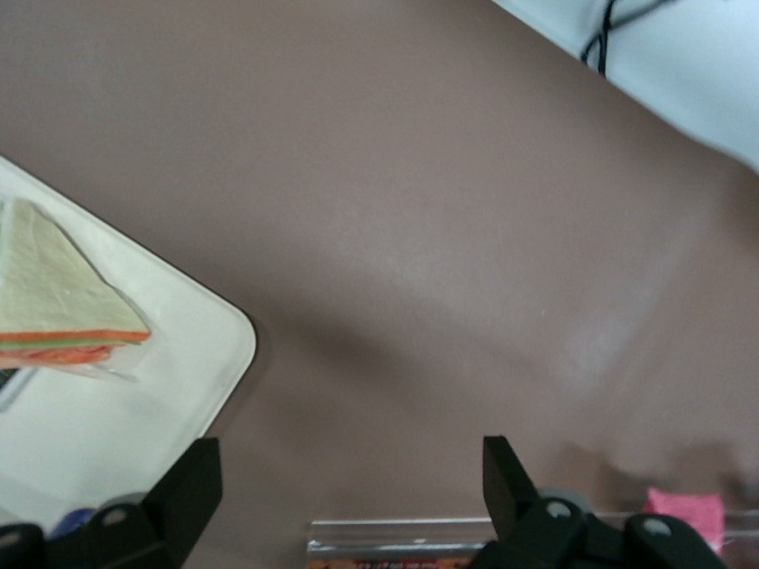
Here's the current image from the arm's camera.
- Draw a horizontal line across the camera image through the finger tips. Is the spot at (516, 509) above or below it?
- below
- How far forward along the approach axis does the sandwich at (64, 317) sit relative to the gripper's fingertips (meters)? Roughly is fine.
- about 0.22 m
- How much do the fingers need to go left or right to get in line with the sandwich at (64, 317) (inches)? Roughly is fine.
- 10 in left
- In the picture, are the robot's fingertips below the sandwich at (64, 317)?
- yes
